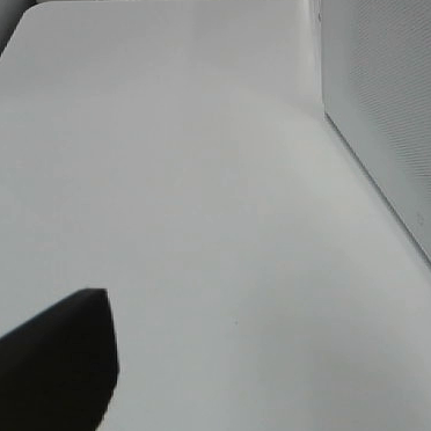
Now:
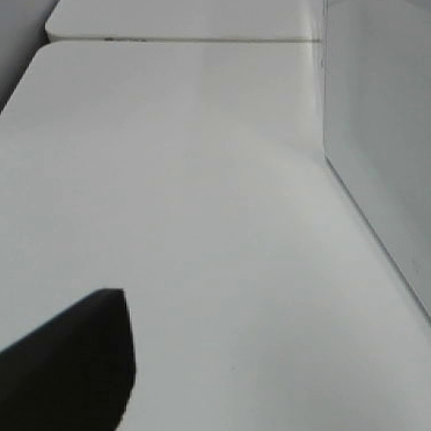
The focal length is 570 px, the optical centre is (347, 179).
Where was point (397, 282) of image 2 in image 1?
[403, 236]
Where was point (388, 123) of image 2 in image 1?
[389, 69]
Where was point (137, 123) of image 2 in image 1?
[129, 83]
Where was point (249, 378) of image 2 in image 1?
[253, 335]
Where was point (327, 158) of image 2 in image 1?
[326, 113]
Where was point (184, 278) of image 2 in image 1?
[184, 238]
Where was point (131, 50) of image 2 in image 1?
[121, 9]
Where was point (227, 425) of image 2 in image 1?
[232, 383]
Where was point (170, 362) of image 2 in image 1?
[172, 321]
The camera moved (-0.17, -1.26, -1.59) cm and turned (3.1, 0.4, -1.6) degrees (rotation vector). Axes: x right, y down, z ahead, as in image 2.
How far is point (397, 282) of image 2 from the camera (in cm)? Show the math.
Match in image 1: (403, 236)
Lens distortion: small
With the camera's turn undone = (403, 236) rotated by (-3.1, -0.4, 1.6) degrees = (397, 269)
Disparity in y = 269 - 282 = -13 px
Pixels from centre = 269 - 179 = 90 px
Depth = (focal length * move down - pixels from centre * move ahead) / disparity = (570 * (-1.26) - 90 * (-1.59)) / (-13) = (-718.2 - (-143.1)) / (-13) = -575.1 / (-13) = 44.2 cm
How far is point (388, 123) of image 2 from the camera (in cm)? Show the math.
Match in image 1: (389, 69)
Lens distortion: small
With the camera's turn undone = (389, 69) rotated by (-3.1, -0.4, 1.6) degrees = (387, 102)
Disparity in y = 102 - 123 = -21 px
Pixels from centre = 102 - 179 = -77 px
Depth = (focal length * move down - pixels from centre * move ahead) / disparity = (570 * (-1.26) - (-77) * (-1.59)) / (-21) = (-718.2 - 122.43) / (-21) = -840.63 / (-21) = 40.0 cm
